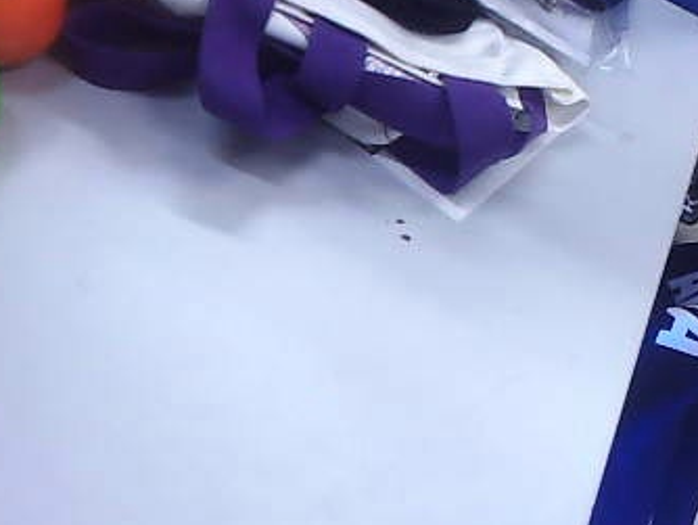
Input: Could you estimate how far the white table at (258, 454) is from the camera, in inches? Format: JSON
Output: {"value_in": 16.9}
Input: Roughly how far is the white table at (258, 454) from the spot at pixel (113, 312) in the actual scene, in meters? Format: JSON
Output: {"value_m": 0.097}
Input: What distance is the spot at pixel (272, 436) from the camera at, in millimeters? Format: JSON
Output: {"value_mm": 435}
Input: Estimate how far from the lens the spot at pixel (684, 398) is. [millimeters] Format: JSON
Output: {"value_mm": 1002}
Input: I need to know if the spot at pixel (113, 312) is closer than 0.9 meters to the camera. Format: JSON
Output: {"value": true}
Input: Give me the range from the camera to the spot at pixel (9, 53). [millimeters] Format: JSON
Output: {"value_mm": 500}
